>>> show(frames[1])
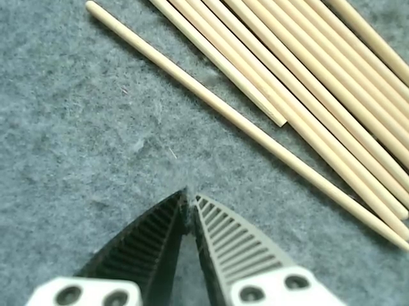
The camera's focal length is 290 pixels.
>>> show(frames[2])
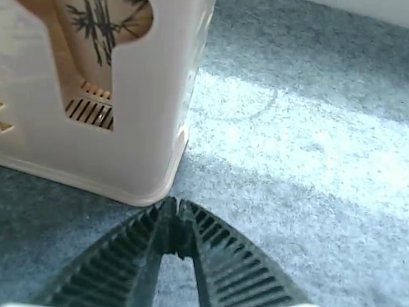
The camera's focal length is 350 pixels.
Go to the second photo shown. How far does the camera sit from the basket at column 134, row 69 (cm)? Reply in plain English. Around 11.9 centimeters.
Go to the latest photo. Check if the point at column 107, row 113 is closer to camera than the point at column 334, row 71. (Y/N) Y
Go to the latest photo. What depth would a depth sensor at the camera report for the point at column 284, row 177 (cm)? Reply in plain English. Estimated at 22.4 centimeters.
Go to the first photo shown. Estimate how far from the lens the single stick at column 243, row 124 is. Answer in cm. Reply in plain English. Close to 13.3 centimeters.
